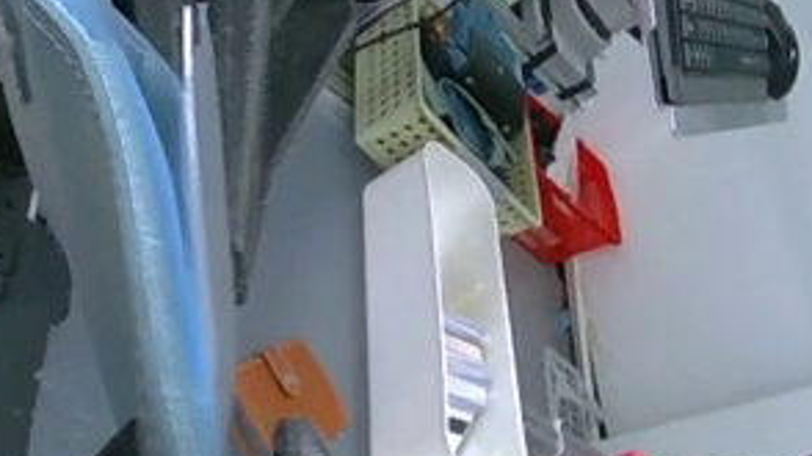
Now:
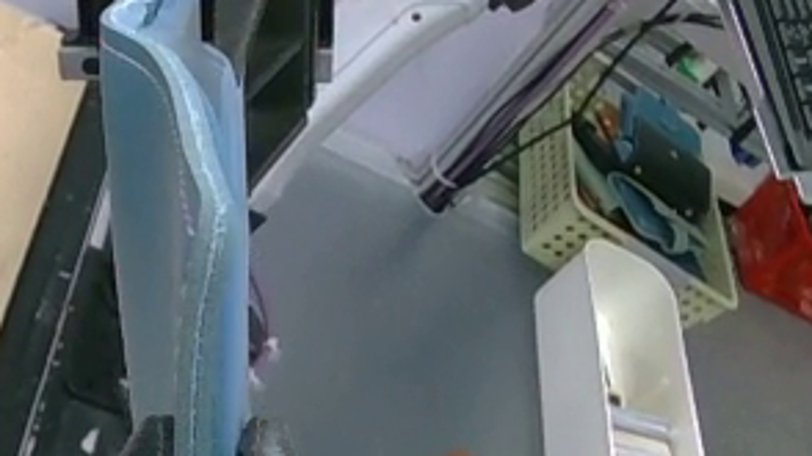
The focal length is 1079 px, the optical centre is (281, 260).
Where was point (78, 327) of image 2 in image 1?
out of view
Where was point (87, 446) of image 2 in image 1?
out of view
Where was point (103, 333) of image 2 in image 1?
out of view
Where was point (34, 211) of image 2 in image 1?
out of view
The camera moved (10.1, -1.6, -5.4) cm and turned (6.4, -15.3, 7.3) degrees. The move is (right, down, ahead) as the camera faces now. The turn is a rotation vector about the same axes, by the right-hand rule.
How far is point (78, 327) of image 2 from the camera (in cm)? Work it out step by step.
Match in image 1: out of view, so can't triangulate
Depth by eye ~ 73.5 cm
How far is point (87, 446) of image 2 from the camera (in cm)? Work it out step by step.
Match in image 1: out of view, so can't triangulate
Depth by eye ~ 68.4 cm
